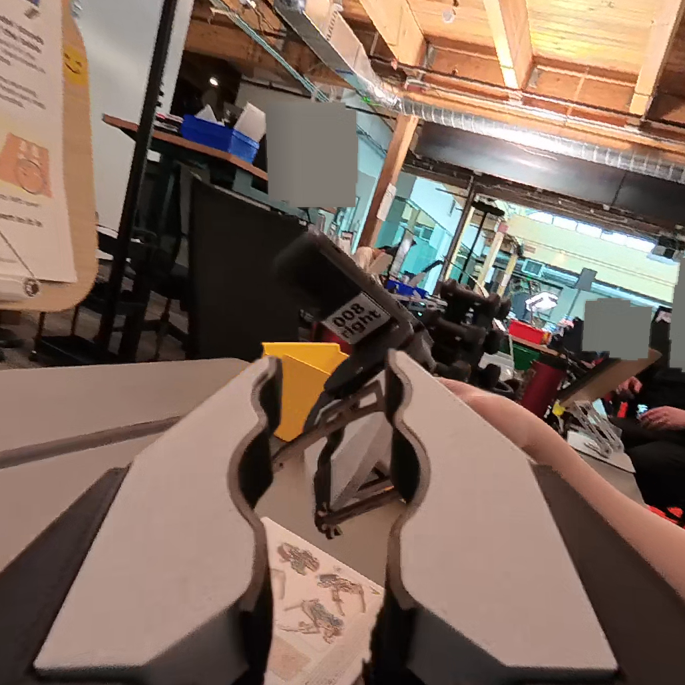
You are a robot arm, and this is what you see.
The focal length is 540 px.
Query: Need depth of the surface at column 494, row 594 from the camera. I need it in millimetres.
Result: 68 millimetres.
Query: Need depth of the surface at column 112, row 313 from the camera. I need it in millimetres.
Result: 2057 millimetres.
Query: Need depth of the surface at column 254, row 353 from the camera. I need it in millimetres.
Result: 1251 millimetres.
